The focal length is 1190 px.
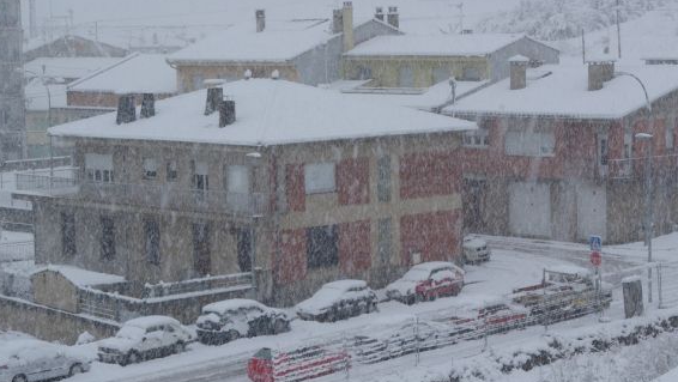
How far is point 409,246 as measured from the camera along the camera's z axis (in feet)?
159

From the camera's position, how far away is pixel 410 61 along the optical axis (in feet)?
233

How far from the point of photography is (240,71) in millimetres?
73794

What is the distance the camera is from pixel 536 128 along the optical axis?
5713cm

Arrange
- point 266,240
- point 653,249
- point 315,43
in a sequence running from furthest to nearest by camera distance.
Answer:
point 315,43, point 653,249, point 266,240

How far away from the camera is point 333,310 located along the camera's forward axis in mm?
41166

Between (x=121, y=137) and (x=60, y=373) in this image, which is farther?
(x=121, y=137)

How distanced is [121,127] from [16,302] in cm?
845

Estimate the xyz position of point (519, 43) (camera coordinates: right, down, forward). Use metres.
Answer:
(10.71, -8.76, 70.74)

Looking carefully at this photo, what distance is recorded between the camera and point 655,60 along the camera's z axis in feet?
254

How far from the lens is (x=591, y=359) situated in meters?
31.3

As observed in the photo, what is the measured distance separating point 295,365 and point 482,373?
5.17 meters

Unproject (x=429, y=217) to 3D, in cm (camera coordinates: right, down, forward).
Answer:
(374, 109, 4927)

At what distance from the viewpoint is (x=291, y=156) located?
44796mm

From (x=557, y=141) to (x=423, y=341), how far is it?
23.5 m

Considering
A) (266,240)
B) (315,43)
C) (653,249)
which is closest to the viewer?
(266,240)

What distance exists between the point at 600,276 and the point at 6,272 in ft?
78.2

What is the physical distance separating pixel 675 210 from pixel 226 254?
23.5 m

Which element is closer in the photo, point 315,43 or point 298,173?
point 298,173

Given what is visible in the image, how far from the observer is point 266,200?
4421cm

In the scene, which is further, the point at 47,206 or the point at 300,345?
the point at 47,206

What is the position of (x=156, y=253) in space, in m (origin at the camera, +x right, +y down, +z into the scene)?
(-7.47, 2.55, 49.13)

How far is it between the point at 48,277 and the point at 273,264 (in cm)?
893
